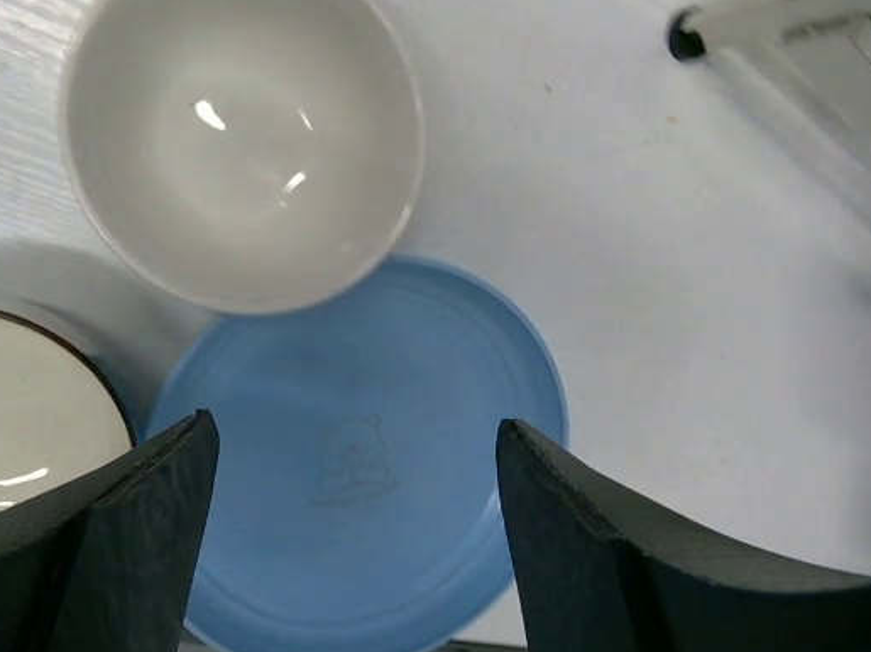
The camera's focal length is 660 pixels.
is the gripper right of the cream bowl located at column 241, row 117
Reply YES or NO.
YES
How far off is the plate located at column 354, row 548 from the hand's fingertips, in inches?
7.5 inches, roughly.
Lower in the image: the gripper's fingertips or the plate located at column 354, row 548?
The plate located at column 354, row 548 is lower in the image.
